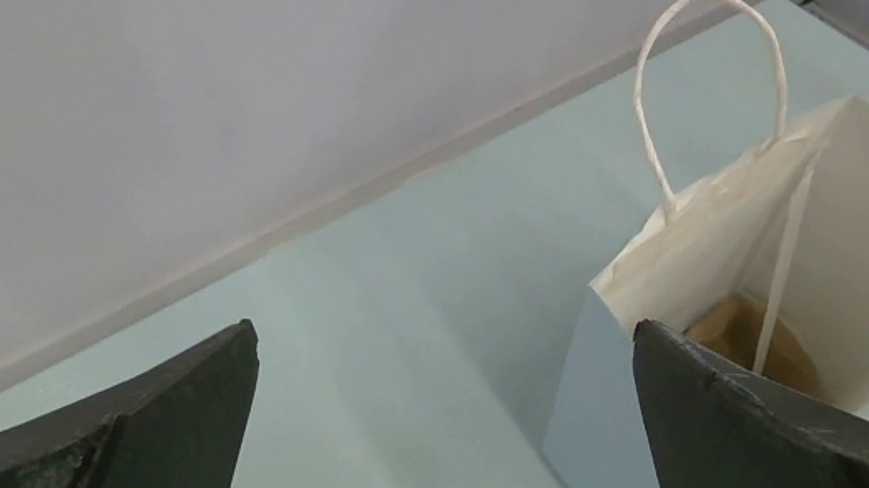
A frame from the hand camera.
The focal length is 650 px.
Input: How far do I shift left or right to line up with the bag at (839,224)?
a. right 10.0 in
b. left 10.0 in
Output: a
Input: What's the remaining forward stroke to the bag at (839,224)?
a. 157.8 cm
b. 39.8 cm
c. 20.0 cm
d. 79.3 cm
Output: c
